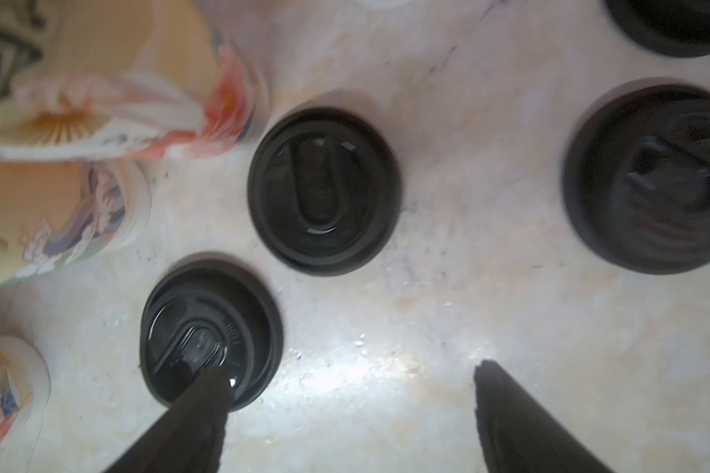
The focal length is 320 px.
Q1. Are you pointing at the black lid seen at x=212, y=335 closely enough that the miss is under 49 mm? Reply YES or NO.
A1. NO

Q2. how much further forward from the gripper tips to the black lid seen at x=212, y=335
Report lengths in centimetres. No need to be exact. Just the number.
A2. 7

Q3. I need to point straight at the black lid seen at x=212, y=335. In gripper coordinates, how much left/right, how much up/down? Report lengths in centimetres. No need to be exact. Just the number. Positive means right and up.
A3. [-8, -5]

